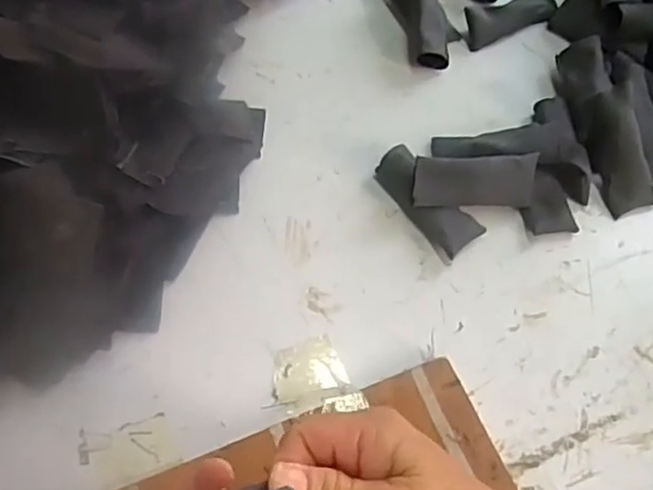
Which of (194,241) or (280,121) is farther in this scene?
(280,121)

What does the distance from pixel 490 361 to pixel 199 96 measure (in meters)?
0.311

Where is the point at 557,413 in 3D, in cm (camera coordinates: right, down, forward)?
(17.0, 12.4, 47.4)

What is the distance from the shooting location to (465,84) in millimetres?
625

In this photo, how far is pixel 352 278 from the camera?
520mm

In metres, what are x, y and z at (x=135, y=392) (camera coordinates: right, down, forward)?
(-0.138, 0.106, 0.466)

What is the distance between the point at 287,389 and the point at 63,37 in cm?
28.4

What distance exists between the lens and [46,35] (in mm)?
430

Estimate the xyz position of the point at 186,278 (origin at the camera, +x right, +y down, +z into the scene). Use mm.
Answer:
(-110, 27, 509)

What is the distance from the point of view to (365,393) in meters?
0.464

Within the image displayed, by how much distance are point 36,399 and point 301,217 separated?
0.244m

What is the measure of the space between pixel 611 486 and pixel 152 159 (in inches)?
16.01

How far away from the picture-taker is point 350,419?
0.272m

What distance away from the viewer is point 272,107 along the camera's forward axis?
605 mm

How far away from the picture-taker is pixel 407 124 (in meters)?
0.603

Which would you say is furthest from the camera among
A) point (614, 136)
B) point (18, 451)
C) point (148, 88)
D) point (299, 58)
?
point (299, 58)

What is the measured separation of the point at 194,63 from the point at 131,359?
239 millimetres

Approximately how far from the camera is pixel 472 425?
1.485 feet

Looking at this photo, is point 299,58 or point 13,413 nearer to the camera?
point 13,413

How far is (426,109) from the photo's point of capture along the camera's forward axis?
611 millimetres

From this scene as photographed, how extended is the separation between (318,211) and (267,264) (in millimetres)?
68

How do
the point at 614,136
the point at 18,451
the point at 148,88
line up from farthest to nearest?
the point at 614,136 → the point at 148,88 → the point at 18,451

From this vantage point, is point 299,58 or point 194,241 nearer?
point 194,241
